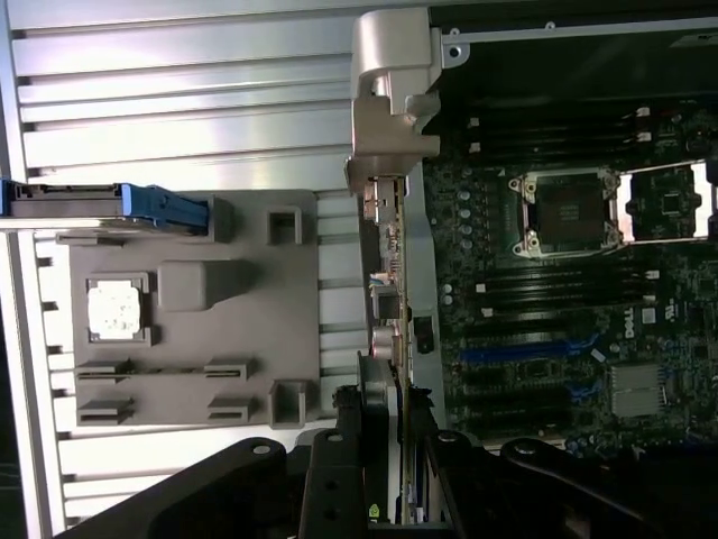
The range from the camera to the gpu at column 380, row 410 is 5.3 in.
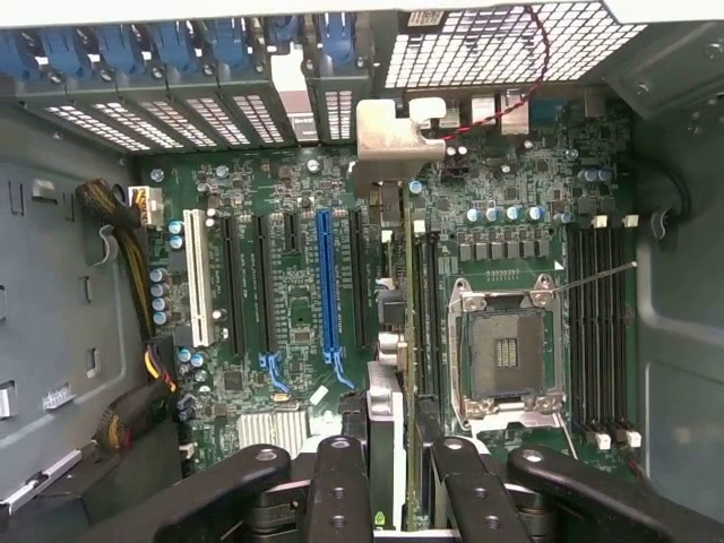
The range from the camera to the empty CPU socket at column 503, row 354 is 11.7 in.
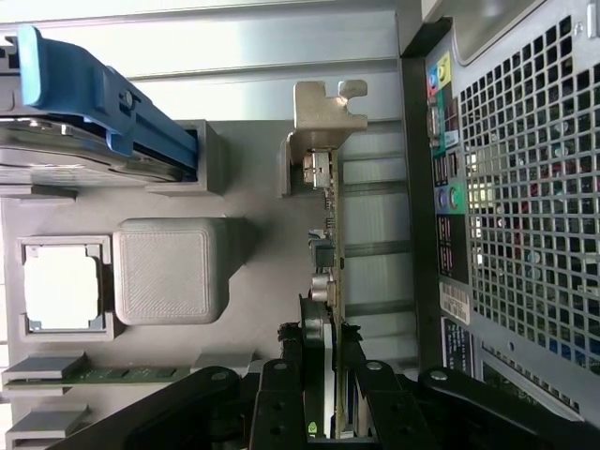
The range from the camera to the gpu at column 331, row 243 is 6.2 in.
